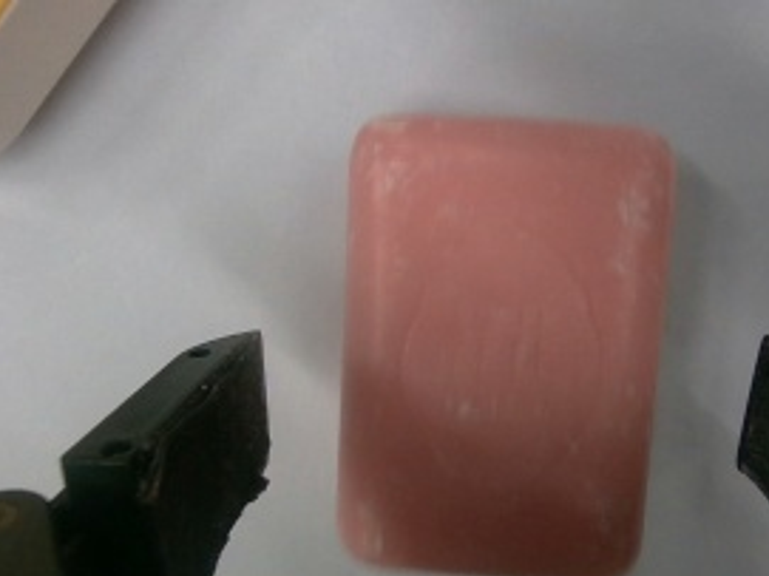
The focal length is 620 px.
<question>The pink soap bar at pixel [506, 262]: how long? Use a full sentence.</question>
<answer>The object referred to as the pink soap bar at pixel [506, 262] is roughly 7.6 centimetres long.</answer>
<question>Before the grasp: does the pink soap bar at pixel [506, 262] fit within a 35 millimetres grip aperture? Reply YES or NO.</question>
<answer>NO</answer>
